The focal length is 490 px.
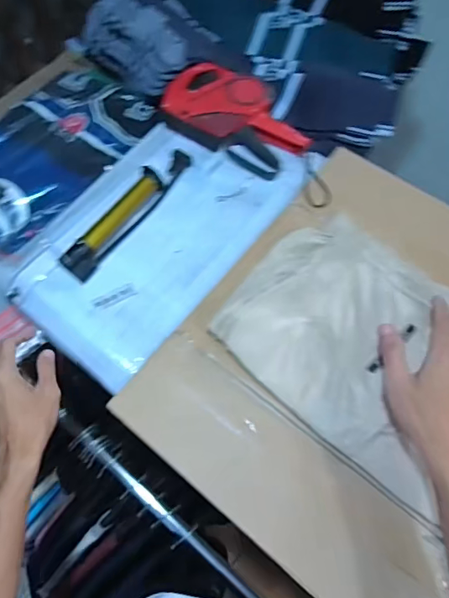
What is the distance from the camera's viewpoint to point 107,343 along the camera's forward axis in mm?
614

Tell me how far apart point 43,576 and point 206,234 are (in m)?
0.626

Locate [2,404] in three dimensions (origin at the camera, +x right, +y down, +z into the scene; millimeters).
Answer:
(-238, 112, 503)

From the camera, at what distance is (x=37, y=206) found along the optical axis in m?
0.747

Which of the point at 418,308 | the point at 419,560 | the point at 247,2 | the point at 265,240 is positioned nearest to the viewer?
the point at 419,560

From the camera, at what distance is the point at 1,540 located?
0.442 metres

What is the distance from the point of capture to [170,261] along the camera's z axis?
2.249ft

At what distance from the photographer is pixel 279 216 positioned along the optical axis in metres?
0.707

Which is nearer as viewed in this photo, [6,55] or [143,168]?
[143,168]

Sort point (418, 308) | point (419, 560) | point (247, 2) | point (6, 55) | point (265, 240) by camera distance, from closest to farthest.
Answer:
point (419, 560)
point (418, 308)
point (265, 240)
point (247, 2)
point (6, 55)

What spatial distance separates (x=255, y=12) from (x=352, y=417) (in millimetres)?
722

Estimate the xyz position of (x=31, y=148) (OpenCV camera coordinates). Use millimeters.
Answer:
(-328, -256, 795)

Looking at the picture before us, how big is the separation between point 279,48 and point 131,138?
32.3 cm

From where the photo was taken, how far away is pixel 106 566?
751mm

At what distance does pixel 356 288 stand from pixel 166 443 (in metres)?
0.302

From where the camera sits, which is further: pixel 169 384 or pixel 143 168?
pixel 143 168

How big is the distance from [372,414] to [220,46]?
65.2 centimetres

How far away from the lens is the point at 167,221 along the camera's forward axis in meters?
0.706

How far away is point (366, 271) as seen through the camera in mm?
659

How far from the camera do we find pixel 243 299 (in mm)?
616

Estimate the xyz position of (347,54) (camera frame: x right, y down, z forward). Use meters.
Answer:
(0.215, -0.441, 0.916)

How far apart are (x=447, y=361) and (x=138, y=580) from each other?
563 millimetres
